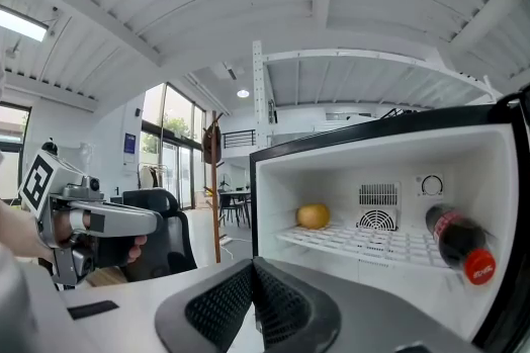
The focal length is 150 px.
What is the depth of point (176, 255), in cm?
80.7
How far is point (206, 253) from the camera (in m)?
2.243
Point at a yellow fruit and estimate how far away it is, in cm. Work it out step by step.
Pixel: (313, 216)
Edges: (296, 216), (330, 216)
Apparent size = 330 - 296 = 34 px
Actual size ≈ 7.8 cm
Depth = focal length · actual size / apparent size = 150 · 7.8 / 34 = 34.4 cm
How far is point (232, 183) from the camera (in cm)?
617.1
